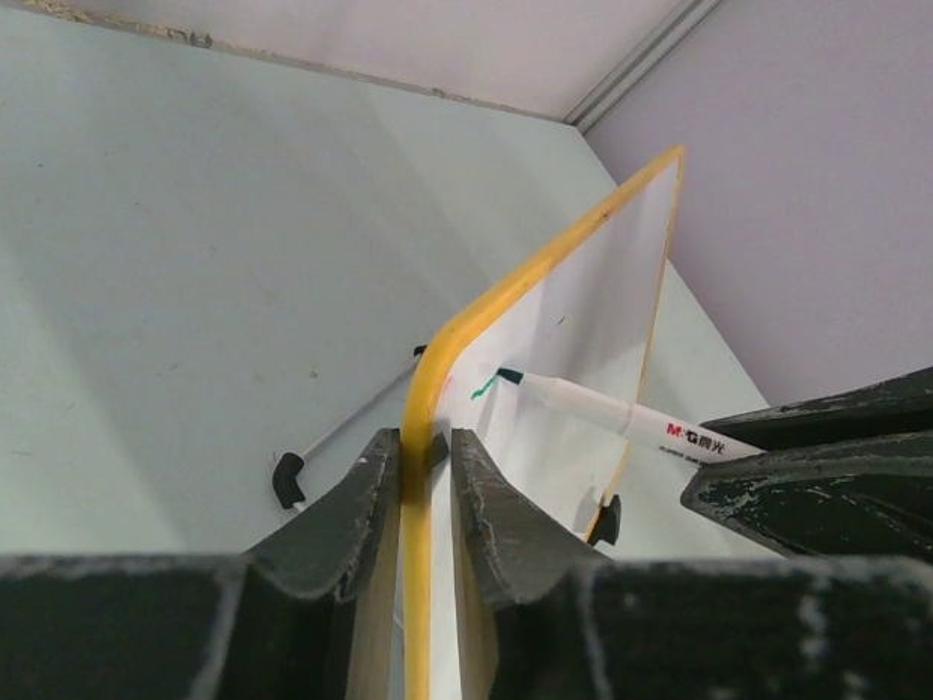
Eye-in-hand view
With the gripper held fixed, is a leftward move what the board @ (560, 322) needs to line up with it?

yes

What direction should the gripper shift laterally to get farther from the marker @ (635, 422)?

left

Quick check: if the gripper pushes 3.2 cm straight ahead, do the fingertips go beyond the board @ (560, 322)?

no

